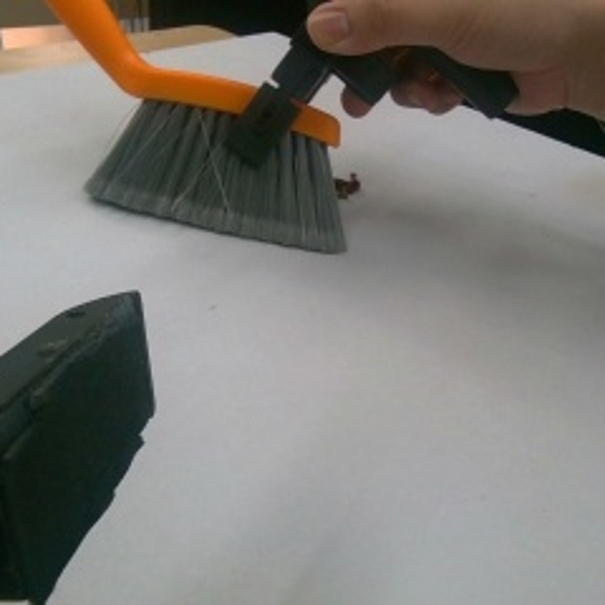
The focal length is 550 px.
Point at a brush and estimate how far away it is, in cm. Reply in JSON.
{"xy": [177, 175], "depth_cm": 29.2}
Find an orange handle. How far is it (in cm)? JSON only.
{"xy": [144, 81], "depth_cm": 27.9}
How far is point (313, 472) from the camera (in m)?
0.196
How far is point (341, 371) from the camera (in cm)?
23.9
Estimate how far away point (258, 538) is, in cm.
17.3
